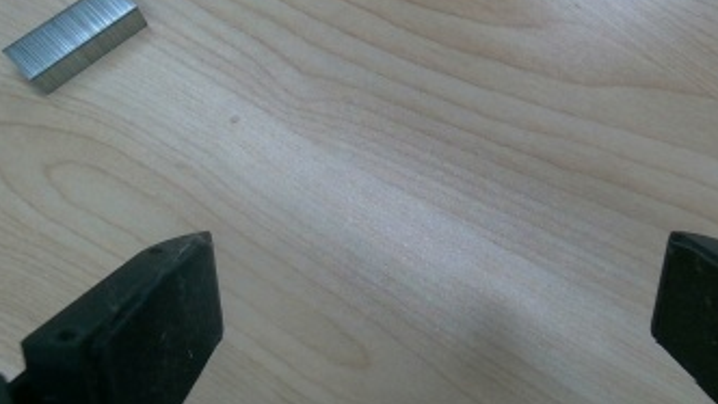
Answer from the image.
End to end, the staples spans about 36 mm.
